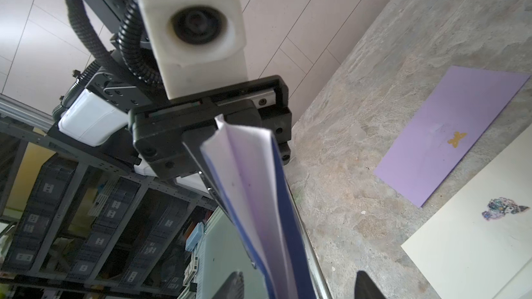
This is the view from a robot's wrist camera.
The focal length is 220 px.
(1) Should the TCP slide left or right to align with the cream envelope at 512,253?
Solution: Right.
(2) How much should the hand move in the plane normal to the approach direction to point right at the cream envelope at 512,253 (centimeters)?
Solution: Right: 24.0 cm / down: 10.2 cm.
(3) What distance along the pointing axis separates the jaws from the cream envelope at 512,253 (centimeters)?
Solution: About 10.4 cm.
